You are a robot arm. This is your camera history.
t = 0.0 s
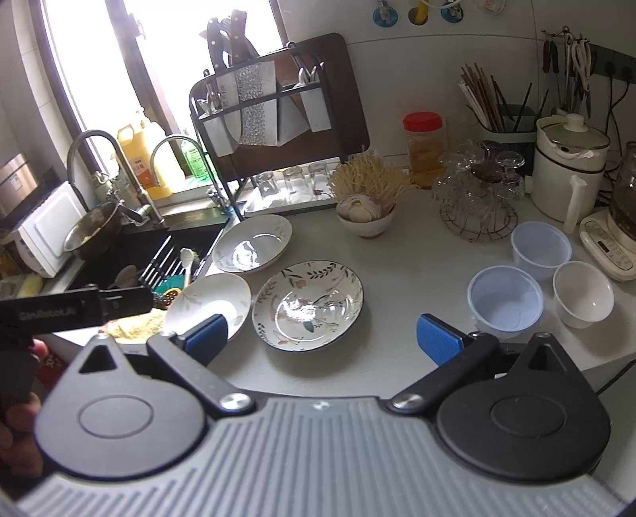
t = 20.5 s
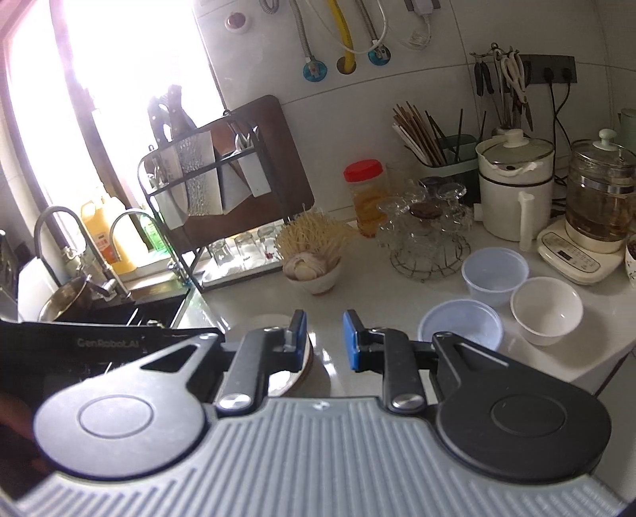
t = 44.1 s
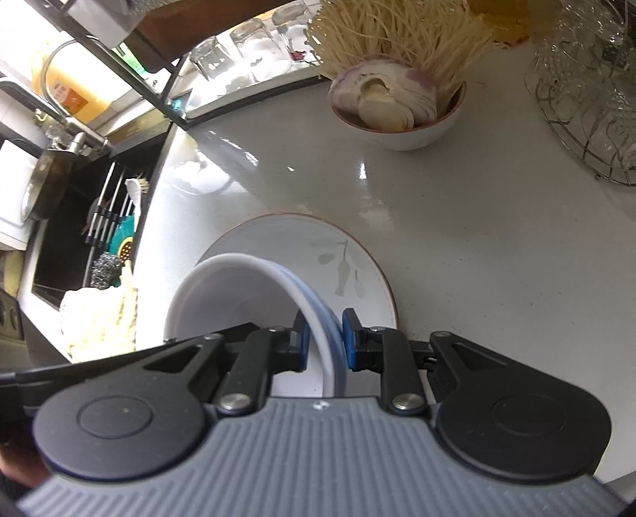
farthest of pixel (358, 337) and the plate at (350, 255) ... The plate at (350, 255).
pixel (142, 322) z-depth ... 31.9 centimeters.
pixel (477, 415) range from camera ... 4.7 centimeters.
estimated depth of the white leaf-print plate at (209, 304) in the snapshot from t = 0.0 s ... 54.5 centimeters.
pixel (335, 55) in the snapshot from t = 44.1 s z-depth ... 21.5 centimeters.
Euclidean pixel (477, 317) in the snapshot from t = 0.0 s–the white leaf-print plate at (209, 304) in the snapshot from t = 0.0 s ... 47.5 centimeters.
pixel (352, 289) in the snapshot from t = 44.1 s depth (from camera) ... 20.5 centimeters.
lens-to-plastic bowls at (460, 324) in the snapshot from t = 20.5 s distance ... 39.6 centimeters.
